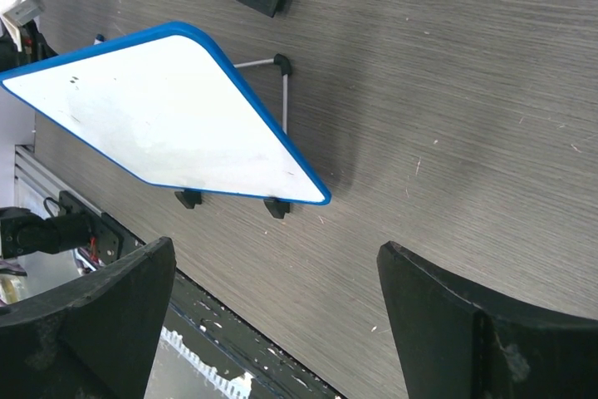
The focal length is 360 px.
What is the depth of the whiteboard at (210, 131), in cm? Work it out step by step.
Physical span ≈ 22.7 cm
Edges: (85, 48), (319, 204)
Span in the image = sqrt((319 - 85)^2 + (204 - 48)^2) = 281 px
Depth = focal length * physical span / span in the image = 360 * 22.7 / 281 = 29.1 cm
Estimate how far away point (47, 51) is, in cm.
47.8
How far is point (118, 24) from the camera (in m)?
0.523
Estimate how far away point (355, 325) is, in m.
0.380
